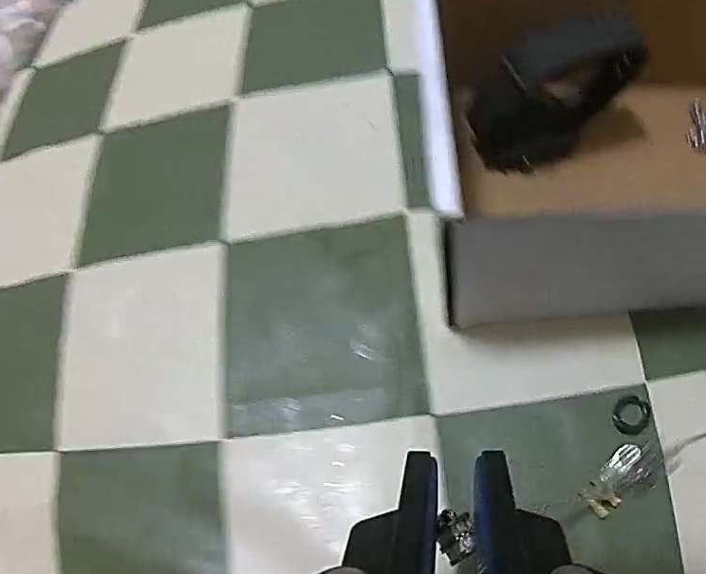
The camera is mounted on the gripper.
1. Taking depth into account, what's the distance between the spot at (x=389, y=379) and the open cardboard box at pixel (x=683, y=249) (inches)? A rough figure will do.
4
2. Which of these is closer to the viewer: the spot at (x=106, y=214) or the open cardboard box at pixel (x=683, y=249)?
open cardboard box at pixel (x=683, y=249)
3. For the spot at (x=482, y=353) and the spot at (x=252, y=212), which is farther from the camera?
spot at (x=252, y=212)
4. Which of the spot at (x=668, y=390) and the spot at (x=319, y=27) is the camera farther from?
spot at (x=319, y=27)
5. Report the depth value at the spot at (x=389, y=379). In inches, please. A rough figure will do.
8
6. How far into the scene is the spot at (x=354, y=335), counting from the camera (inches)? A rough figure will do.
8
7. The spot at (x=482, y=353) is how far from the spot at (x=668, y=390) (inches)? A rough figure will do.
3
